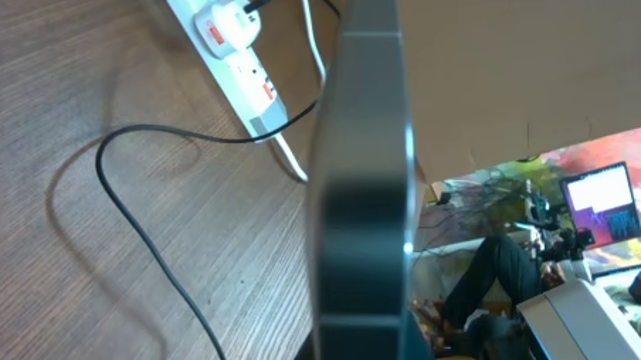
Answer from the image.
### How far off is the spot at 170,3 from whoever took this picture?
460 millimetres

### The spot at 92,282 is it farther from camera than the white plug at 227,21? True or false?
False

### Work out how far the spot at 149,64 is from the camera's viewpoint.
424 millimetres

### Tell me by how much the spot at 257,159 is farther from the camera than the spot at 108,346.
182 millimetres

